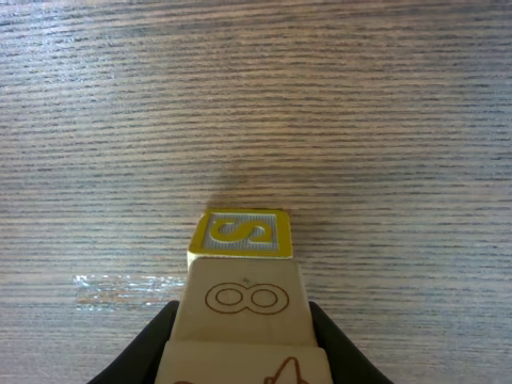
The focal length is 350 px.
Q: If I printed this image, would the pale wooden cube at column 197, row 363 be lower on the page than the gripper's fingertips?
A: Yes
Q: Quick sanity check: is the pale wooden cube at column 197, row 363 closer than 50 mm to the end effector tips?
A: Yes
